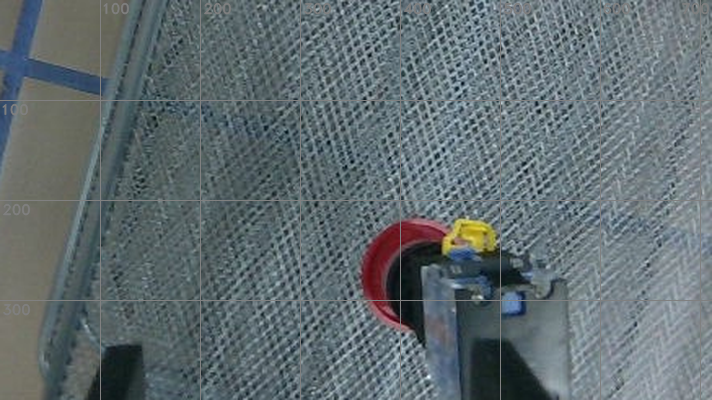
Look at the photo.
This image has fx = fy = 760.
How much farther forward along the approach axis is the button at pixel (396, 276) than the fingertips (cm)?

15.7

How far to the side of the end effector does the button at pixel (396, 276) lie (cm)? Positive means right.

+5.0

